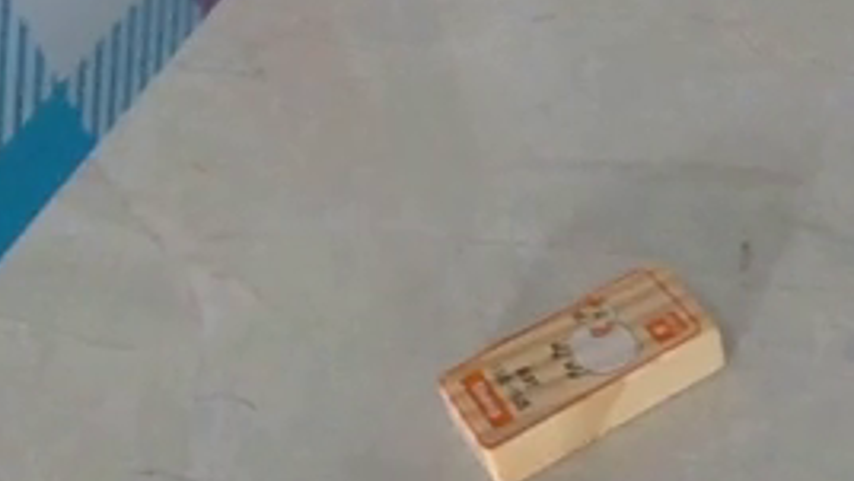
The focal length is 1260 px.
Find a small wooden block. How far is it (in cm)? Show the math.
Position in the image: (578, 374)
Edges: (465, 436), (703, 306)
Apparent size = sqrt((703 - 465)**2 + (436 - 306)**2) = 271 px
Real size ~ 6.1 cm
Distance from the camera = focal length * real size / apparent size = 1260 * 6.1 / 271 = 28.4 cm
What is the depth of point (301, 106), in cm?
40.1
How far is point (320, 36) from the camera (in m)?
0.430
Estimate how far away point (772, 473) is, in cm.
26.7
